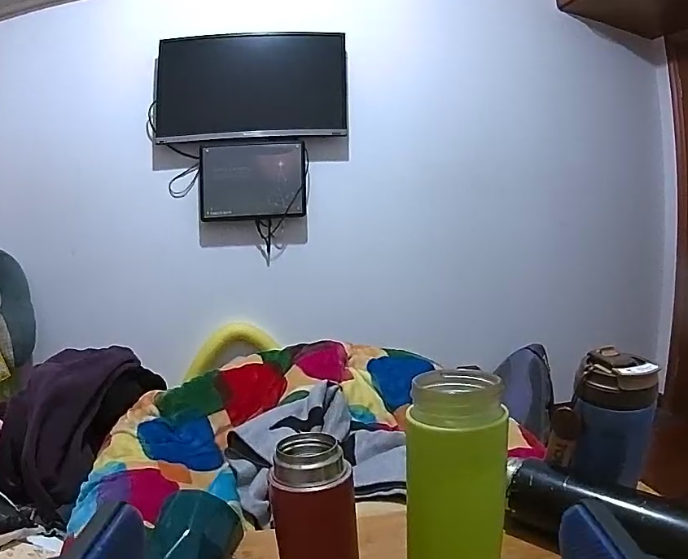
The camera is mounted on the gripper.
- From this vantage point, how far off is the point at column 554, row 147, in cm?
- approx. 215.9 centimeters
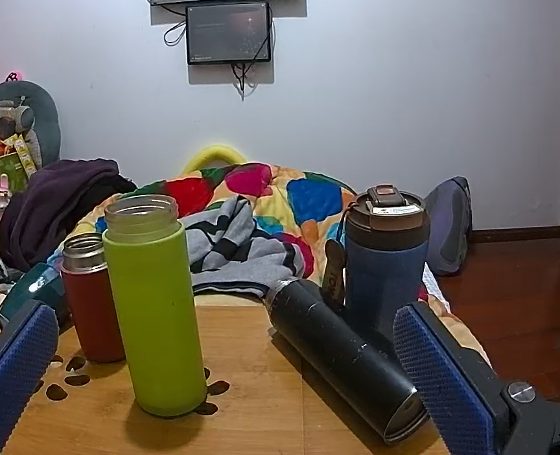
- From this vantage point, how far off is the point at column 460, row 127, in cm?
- approx. 196.0 centimeters
